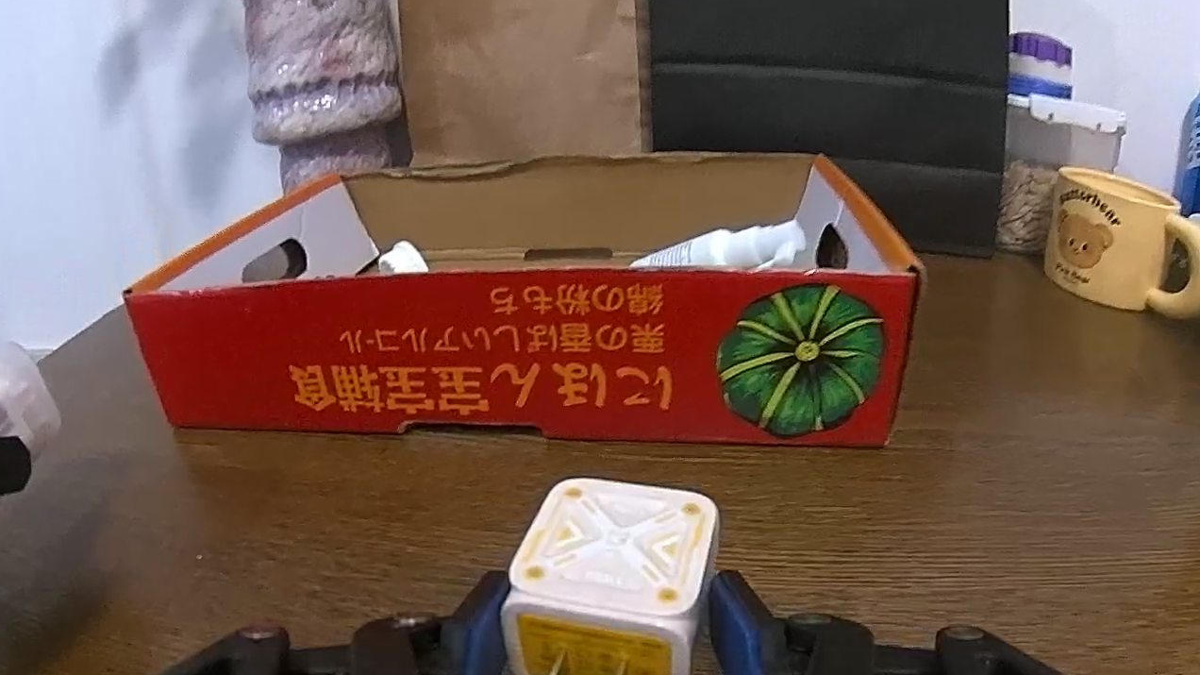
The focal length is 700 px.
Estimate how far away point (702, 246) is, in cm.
32.4
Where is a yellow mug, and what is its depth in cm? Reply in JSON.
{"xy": [1111, 235], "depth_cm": 35.5}
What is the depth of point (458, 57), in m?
0.501
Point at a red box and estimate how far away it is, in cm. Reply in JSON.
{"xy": [529, 321], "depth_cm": 24.0}
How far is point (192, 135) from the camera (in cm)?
62.8
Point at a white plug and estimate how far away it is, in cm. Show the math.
Position in the image: (608, 572)
Edge pixels: (509, 577), (700, 615)
Apparent span = √((700 - 509)² + (615 - 577)²) = 195 px
Physical span ≈ 3.5 cm
Distance = focal length × physical span / apparent span = 700 × 3.5 / 195 = 12.6 cm
